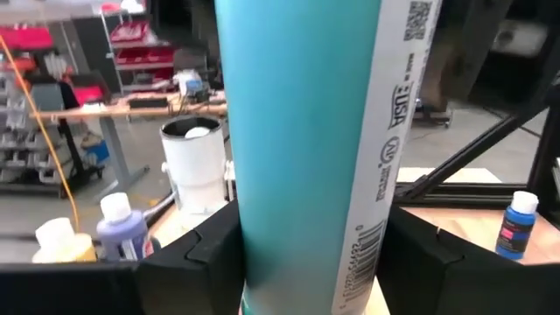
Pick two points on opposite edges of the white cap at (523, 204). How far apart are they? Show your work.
Actual size ≈ 3.0 cm
Edge pixels: (522, 212), (527, 192)
Size in pixels = √((527 − 522)² + (212 − 192)²) = 21 px
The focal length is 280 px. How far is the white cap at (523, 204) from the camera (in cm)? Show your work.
Depth = focal length × actual size ÷ size in pixels = 280 × 3.0 ÷ 21 = 40.0 cm
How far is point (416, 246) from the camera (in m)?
0.068
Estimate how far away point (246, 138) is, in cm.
6.4
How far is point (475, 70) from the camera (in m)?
0.126
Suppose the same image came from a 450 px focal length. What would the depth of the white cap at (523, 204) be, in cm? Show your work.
Depth = focal length × actual size ÷ size in pixels = 450 × 3.0 ÷ 21 = 64.3 cm
